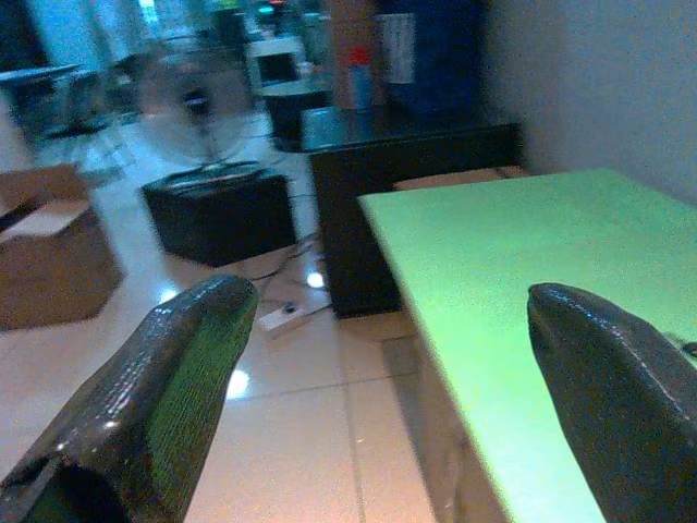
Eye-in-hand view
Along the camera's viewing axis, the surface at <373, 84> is 1244 mm out.
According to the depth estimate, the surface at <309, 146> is 1000 mm from the camera.
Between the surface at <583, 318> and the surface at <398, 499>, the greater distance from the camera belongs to the surface at <398, 499>.
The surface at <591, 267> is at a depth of 521 mm.
